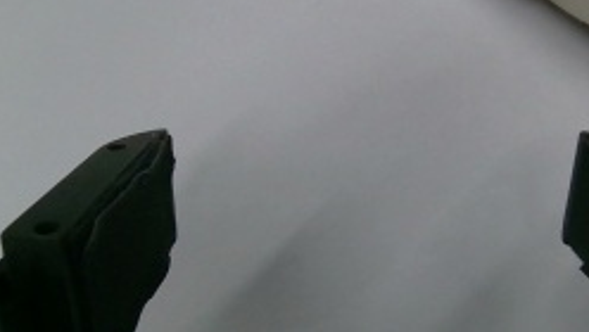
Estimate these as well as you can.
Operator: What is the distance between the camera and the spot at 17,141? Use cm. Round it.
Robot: 15 centimetres
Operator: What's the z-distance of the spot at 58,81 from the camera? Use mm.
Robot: 156 millimetres
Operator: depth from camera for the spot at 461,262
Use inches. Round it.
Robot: 5 inches
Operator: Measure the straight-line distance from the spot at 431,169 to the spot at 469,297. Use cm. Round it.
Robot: 3 centimetres
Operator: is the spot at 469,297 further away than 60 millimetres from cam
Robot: yes
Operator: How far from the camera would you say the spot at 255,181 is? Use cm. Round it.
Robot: 13 centimetres
